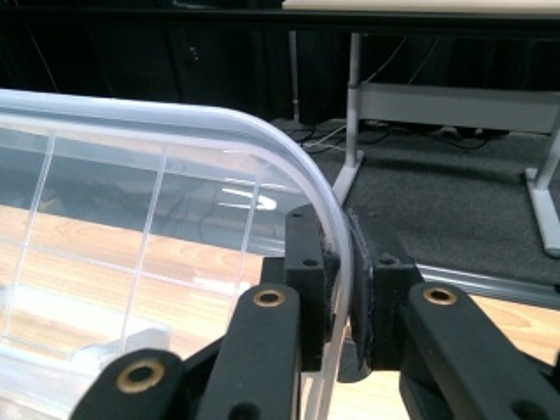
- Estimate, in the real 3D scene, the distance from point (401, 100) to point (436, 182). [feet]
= 1.2
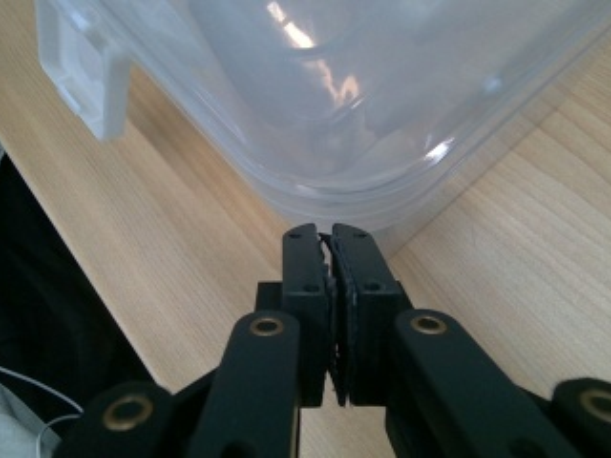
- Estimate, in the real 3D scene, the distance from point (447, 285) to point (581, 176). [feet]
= 0.3
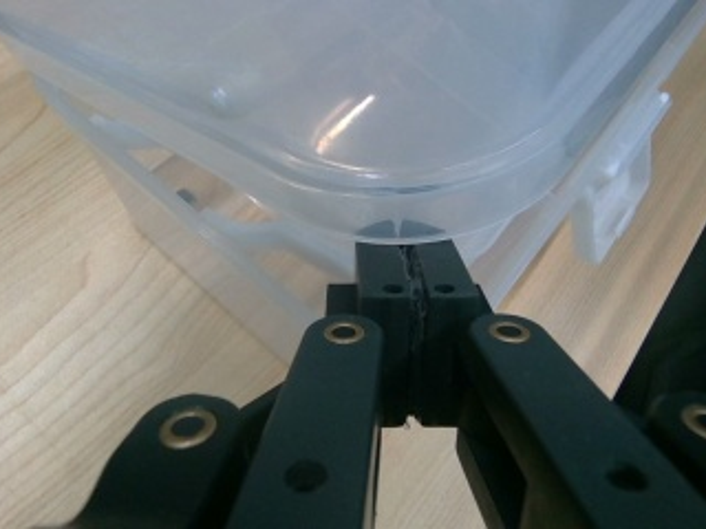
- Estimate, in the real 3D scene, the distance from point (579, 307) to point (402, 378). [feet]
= 0.7
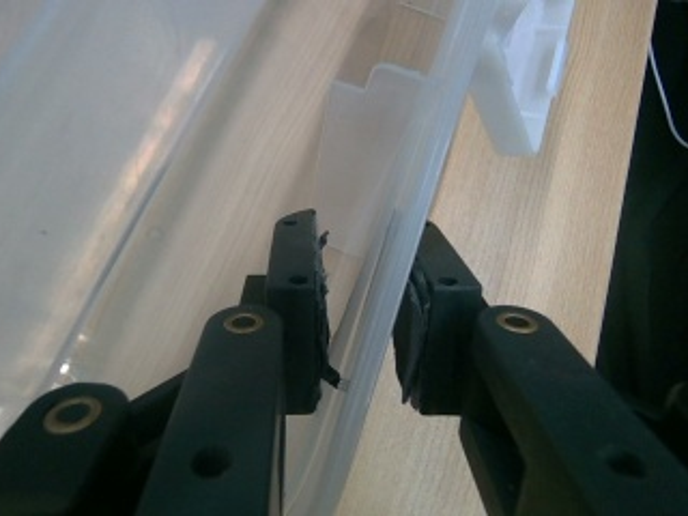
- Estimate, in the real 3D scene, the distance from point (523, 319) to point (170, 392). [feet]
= 0.2
